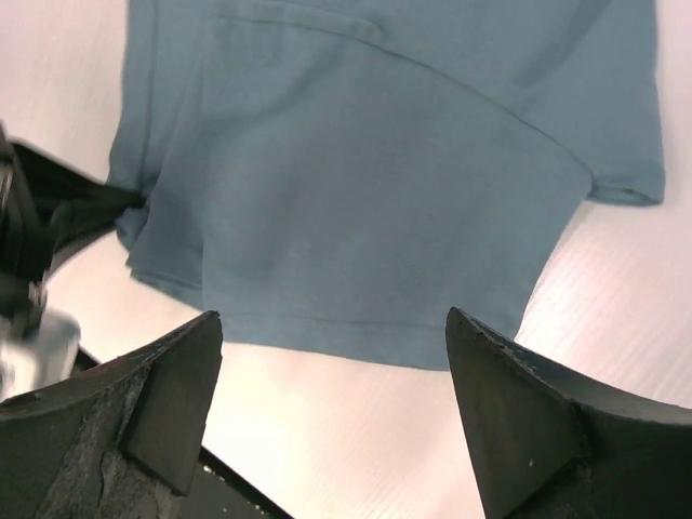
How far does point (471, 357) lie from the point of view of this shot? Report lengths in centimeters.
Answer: Roughly 11.9 cm.
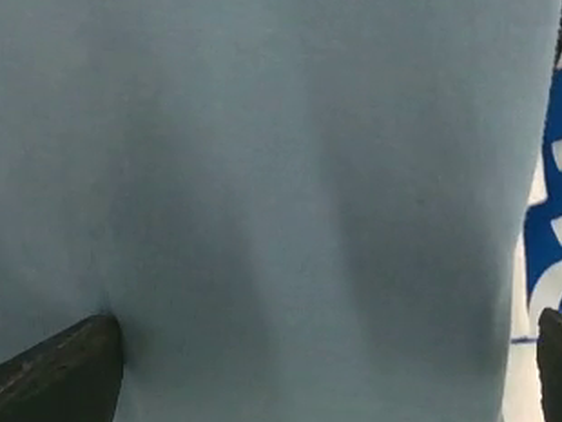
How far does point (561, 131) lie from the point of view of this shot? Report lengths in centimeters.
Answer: Roughly 16.0 cm.
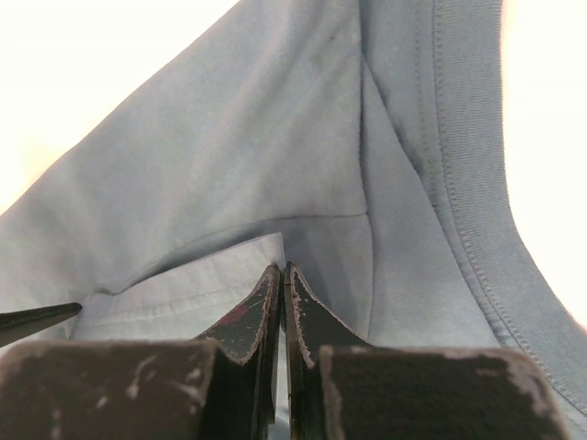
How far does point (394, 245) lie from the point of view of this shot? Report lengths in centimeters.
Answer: Roughly 15.7 cm.
